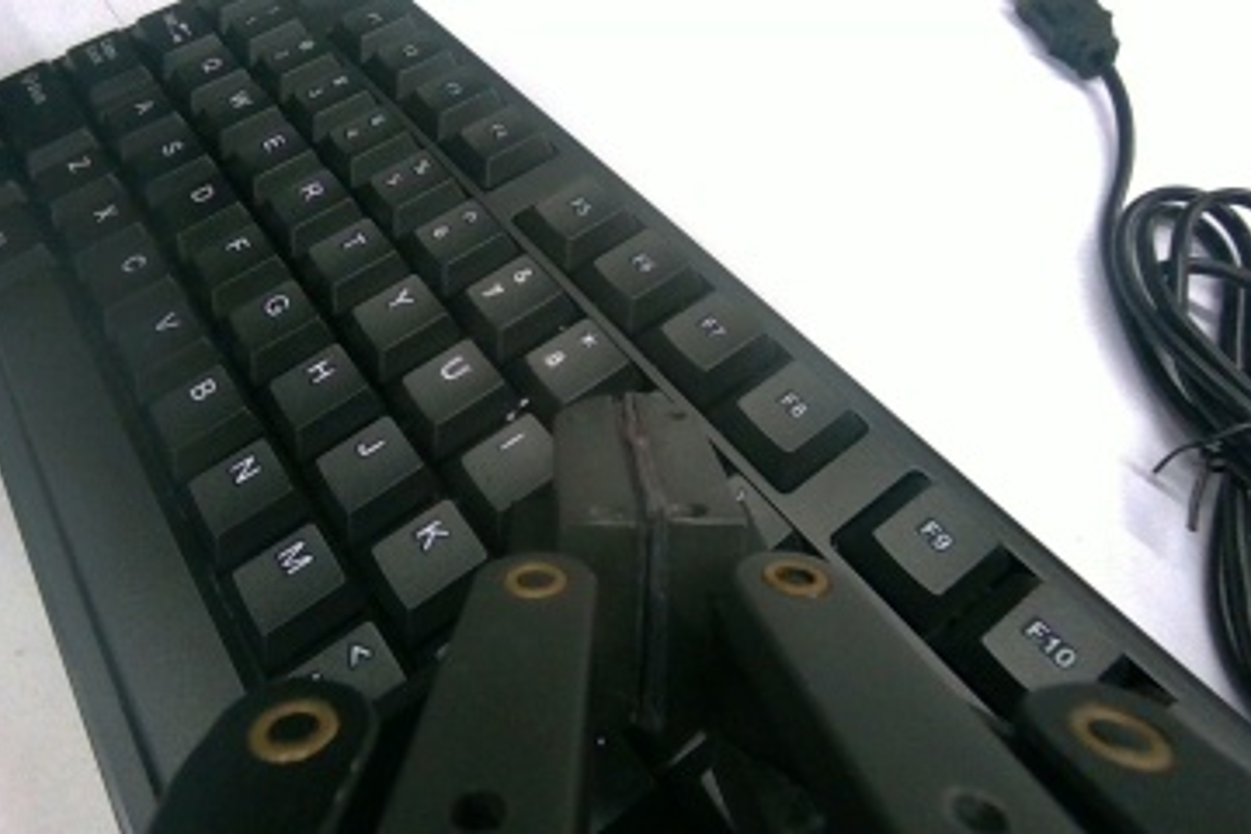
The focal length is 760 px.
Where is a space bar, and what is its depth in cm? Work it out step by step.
Pixel: (175, 679)
Edge pixels: (67, 543), (158, 508)
Size in the image = √((158 - 67)² + (543 - 508)²) = 97 px
Real size ≈ 1.5 cm
Depth = focal length × real size / size in the image = 760 × 1.5 / 97 = 11.8 cm
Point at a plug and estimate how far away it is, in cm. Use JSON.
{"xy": [1065, 39], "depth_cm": 19.3}
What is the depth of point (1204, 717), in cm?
9.2
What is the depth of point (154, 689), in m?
0.107
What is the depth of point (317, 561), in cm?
11.3
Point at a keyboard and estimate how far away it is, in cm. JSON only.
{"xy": [300, 269], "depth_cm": 15.0}
